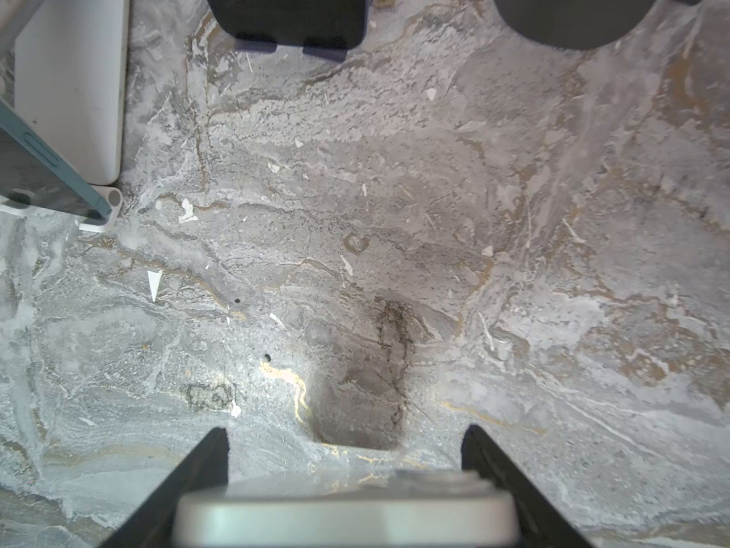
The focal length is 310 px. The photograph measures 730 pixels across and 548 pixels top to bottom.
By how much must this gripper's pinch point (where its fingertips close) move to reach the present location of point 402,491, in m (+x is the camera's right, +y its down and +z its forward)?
(0.015, -0.008, -0.032)

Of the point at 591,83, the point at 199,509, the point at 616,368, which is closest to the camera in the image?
the point at 199,509

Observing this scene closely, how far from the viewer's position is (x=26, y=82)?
16.2cm

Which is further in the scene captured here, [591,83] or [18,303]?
[18,303]

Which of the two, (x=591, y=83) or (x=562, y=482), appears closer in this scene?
(x=591, y=83)

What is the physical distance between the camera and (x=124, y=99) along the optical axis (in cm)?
17.0

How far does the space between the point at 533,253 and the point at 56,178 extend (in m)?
0.247

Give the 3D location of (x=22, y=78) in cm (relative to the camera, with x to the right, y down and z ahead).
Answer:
(-20.0, -10.7, 16.2)

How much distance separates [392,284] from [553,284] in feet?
0.294

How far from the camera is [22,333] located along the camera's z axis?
195 mm

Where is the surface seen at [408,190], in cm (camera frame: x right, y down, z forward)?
(2.3, -4.4, 17.4)

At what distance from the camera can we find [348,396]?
193mm

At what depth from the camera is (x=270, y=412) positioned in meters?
0.196

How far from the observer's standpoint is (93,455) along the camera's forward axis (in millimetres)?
208

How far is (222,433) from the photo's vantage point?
3.34 inches

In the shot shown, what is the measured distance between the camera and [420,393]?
0.191 meters

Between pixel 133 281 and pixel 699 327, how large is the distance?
33.1cm

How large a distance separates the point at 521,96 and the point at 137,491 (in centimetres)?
34.2

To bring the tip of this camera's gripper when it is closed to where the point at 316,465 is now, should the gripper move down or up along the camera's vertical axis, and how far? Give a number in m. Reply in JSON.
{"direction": "down", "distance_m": 0.068}

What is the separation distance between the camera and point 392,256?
0.588ft

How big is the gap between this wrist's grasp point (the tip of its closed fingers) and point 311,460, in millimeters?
127

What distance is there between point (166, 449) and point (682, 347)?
0.322m

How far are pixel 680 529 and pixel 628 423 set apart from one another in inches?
2.80

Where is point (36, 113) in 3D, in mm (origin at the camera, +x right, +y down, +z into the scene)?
(-194, -89, 164)

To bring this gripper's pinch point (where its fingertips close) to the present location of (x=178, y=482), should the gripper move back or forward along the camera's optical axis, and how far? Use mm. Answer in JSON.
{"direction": "back", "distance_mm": 30}

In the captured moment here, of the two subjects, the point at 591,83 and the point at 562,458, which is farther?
the point at 562,458

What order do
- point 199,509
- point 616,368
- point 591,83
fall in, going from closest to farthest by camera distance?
point 199,509
point 591,83
point 616,368
